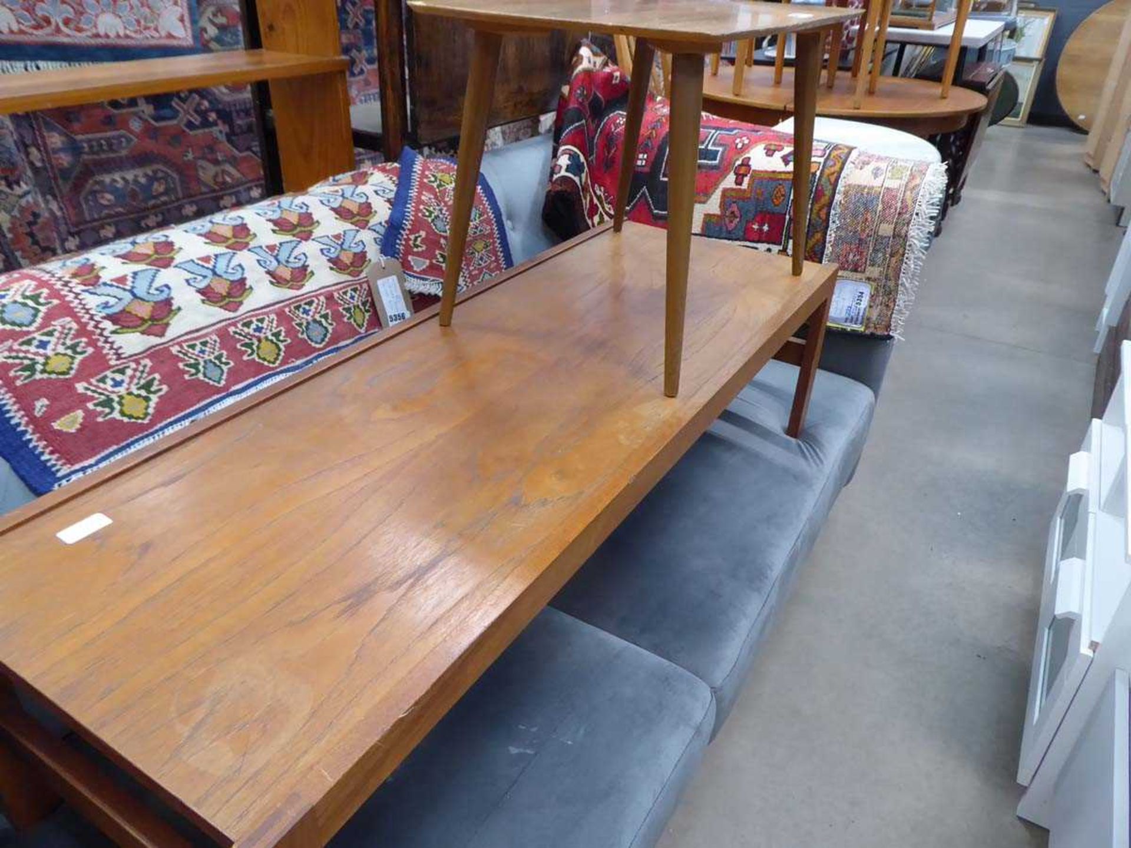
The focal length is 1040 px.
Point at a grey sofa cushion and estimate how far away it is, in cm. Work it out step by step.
Position in the image: (726, 532)
Edges: (638, 643), (845, 379)
Apparent span = sqrt((845 - 638)^2 + (643 - 379)^2) = 335 px
True span ≈ 52.4 cm
Distance = focal length * true span / apparent span = 1040 * 52.4 / 335 = 162.7 cm
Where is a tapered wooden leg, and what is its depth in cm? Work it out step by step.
Position in the image: (681, 206)
Edges: (671, 396), (688, 53)
Apparent span = sqrt((688 - 671)^2 + (396 - 53)^2) = 343 px
True span ≈ 40.3 cm
Distance = focal length * true span / apparent span = 1040 * 40.3 / 343 = 122.2 cm
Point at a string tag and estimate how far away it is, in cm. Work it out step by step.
Position in the image: (389, 292)
Edges: (382, 257), (397, 323)
Apparent span = sqrt((397 - 382)^2 + (323 - 257)^2) = 68 px
True span ≈ 11.2 cm
Distance = focal length * true span / apparent span = 1040 * 11.2 / 68 = 171.3 cm
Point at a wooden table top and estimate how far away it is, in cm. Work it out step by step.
Position in the image: (842, 96)
Edges: (704, 87), (984, 105)
Apparent span = sqrt((984 - 704)^2 + (105 - 87)^2) = 281 px
True span ≈ 78.7 cm
Distance = focal length * true span / apparent span = 1040 * 78.7 / 281 = 291.3 cm
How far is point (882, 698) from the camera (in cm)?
174.5
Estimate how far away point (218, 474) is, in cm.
116.4
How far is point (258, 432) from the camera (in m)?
1.222
